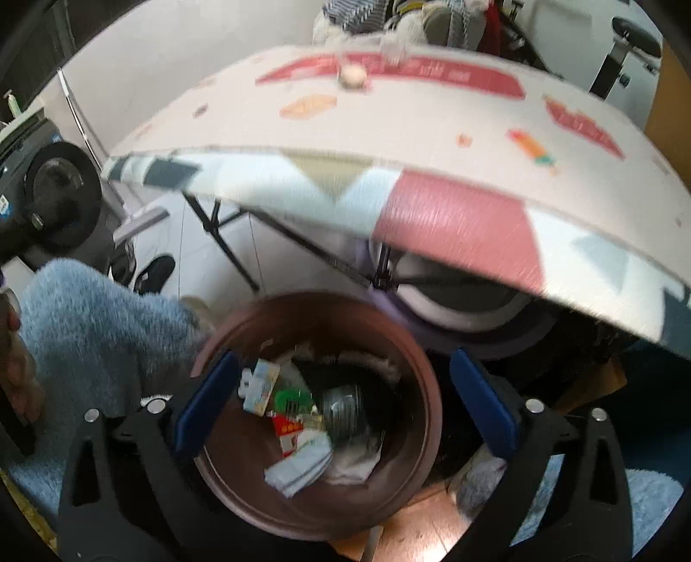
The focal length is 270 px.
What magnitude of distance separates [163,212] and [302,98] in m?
1.092

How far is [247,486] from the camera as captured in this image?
21.6cm

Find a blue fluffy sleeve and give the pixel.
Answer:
(95,329)

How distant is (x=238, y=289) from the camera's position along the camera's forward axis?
720mm

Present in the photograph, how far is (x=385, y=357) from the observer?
0.973 feet

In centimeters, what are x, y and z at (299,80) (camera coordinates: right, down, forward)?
(-6.0, -25.2, 26.9)

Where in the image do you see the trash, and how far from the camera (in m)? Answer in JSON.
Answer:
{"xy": [298, 428], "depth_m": 0.322}

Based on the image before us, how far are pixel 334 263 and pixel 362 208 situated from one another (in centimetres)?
24.7

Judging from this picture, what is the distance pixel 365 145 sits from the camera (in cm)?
15.2

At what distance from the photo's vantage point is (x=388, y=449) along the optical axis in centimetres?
31.8

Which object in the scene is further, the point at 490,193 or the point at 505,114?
the point at 505,114

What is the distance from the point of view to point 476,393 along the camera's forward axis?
8.4 centimetres

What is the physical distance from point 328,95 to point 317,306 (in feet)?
0.723

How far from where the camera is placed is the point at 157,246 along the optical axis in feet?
2.924

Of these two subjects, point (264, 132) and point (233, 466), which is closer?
point (264, 132)

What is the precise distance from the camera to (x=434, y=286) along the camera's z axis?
0.400 meters

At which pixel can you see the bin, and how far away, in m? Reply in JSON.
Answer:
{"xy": [428, 398], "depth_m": 0.211}

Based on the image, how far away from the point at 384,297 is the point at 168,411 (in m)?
0.403

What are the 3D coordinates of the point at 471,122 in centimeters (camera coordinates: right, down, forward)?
(9.5, -11.7, 15.9)

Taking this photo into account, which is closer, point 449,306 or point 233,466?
point 233,466
